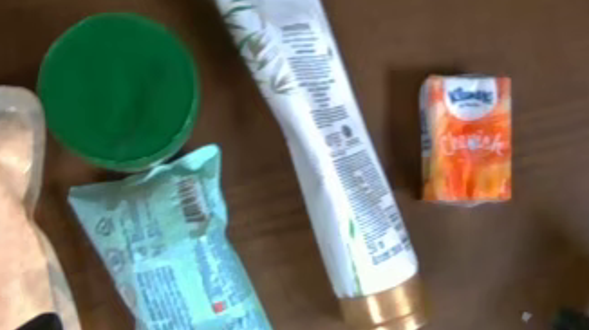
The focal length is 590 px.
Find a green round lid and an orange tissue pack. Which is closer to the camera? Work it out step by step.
Green round lid: pixel (118, 87), depth ≈ 24.9 cm
Orange tissue pack: pixel (467, 141), depth ≈ 34.9 cm
Comparison: 24.9 < 34.9
Closer to the camera: green round lid
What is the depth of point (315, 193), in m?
0.31
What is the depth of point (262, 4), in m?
0.32
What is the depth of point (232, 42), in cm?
34.9
